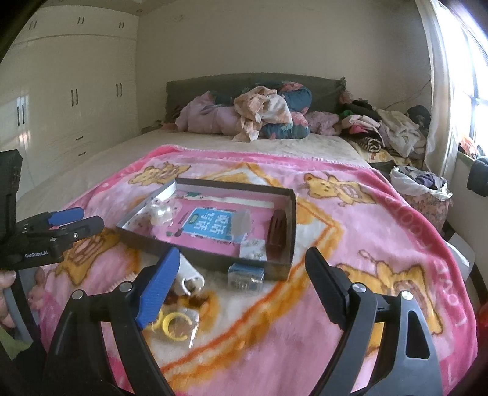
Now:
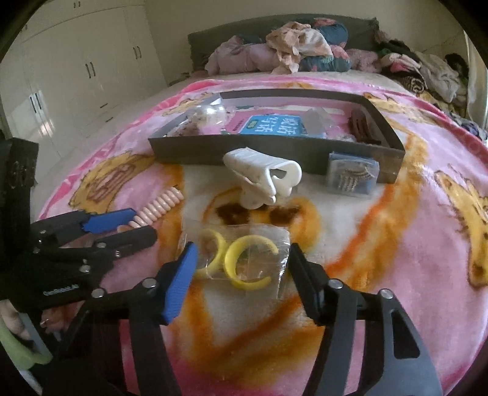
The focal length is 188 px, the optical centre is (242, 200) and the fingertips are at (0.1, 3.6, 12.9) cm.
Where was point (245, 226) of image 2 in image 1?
[175, 306]
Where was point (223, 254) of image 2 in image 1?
[161, 320]
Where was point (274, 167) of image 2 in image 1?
[188, 278]
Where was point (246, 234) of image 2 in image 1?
[174, 311]
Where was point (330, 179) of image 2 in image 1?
[229, 283]
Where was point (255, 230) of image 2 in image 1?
[180, 309]
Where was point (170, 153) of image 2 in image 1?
[130, 241]
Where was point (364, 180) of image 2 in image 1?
[254, 284]
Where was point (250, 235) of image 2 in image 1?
[176, 312]
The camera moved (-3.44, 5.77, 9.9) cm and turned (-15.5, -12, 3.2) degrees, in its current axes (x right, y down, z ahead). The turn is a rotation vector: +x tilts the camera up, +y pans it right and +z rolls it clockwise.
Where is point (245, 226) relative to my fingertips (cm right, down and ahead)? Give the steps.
Match in image 1: (175, 306)
Lens distortion: too large to triangulate
Depth by eye ≈ 13.0 cm
Right of the camera = (x − centre x) × depth / focal length = (245 − 242) × 13.0 / 188 = 0.2 cm
Down from the camera = (y − centre y) × depth / focal length = (226 − 200) × 13.0 / 188 = 1.8 cm
From the fingertips = (right, down, depth) − fingertips = (0.2, 1.8, 13.0) − (0.1, 3.6, 12.9) = (0.1, -1.8, 0.1) cm
Is that point where the fingertips would close? maybe
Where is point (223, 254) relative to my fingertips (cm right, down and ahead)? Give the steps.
Match in image 1: (161, 320)
Lens distortion: too large to triangulate
Depth by eye ≈ 11.5 cm
Right of the camera ≈ -1.2 cm
Down from the camera ≈ 3.5 cm
From the fingertips = (right, down, depth) − fingertips = (-1.2, 3.5, 11.5) − (0.1, 3.6, 12.9) = (-1.3, -0.1, -1.4) cm
Is that point where the fingertips would close? yes
